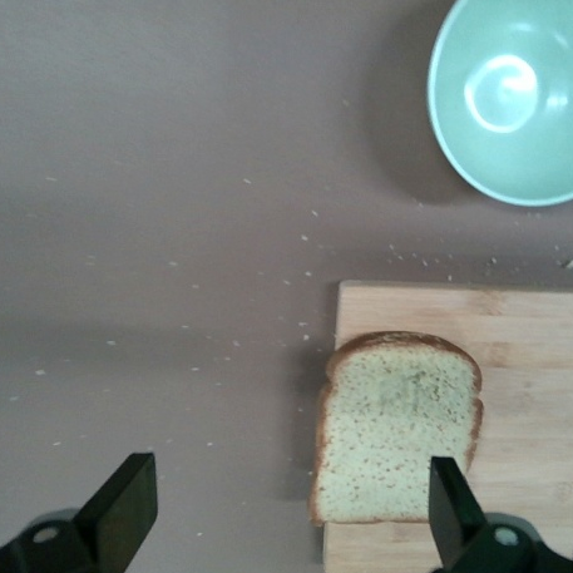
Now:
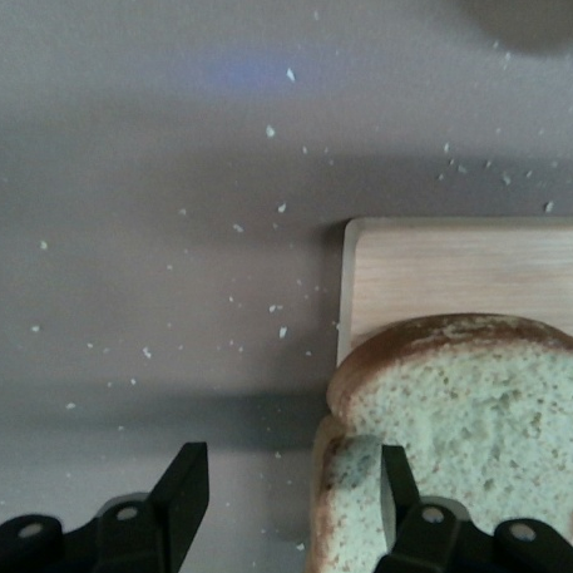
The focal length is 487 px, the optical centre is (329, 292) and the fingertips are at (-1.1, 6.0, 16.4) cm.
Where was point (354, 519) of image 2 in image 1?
[337, 439]
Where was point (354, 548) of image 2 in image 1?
[337, 458]
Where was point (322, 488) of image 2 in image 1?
[320, 418]
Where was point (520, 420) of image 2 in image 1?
[427, 389]
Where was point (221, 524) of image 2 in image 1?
[265, 451]
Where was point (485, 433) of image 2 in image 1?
[408, 395]
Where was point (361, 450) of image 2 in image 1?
[341, 397]
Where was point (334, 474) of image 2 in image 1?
[326, 409]
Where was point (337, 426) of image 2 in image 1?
[329, 383]
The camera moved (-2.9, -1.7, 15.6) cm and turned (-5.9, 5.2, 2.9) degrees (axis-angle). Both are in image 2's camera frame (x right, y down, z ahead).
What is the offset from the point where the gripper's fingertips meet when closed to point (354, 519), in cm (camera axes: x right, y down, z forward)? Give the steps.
Same point in image 1: (337, 439)
Lens distortion: small
Without the rotation = (337, 439) rotated by (5.9, -5.2, -2.9) degrees = (299, 387)
Shift in y = 387 - 519 = -132 px
Pixels from centre = 387 - 292 = 95 px
Depth = (focal length * move down - pixels from centre * move ahead) / shift = (487 * (-1.7) - 95 * 15.6) / (-132) = (-827.9 - 1482) / (-132) = -2309.9 / (-132) = 17.5 cm
Right of the camera = (x - centre x) * depth / focal length = (354 - 329) * 17.5 / 487 = 0.9 cm
Down from the camera = (y - centre y) * depth / focal length = (519 - 292) * 17.5 / 487 = 8.2 cm
Offset = (right, down, depth) - fingertips = (0.9, 8.2, 17.5) - (-1.1, 6.0, 16.4) = (2.0, 2.2, 1.1) cm
Would closing now pinch that exact spot? no
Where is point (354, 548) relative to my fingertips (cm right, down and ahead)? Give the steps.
Same point in image 1: (337, 458)
Lens distortion: small
Without the rotation = (337, 458) rotated by (5.9, -5.2, -2.9) degrees = (300, 404)
Shift in y = 404 - 548 = -144 px
Pixels from centre = 404 - 292 = 112 px
Depth = (focal length * move down - pixels from centre * move ahead) / shift = (487 * (-1.7) - 112 * 15.6) / (-144) = (-827.9 - 1747.2) / (-144) = -2575.1 / (-144) = 17.9 cm
Right of the camera = (x - centre x) * depth / focal length = (354 - 329) * 17.9 / 487 = 0.9 cm
Down from the camera = (y - centre y) * depth / focal length = (548 - 292) * 17.9 / 487 = 9.4 cm
Offset = (right, down, depth) - fingertips = (0.9, 9.4, 17.9) - (-1.1, 6.0, 16.4) = (2.0, 3.4, 1.5) cm
Would closing now pinch that exact spot? no
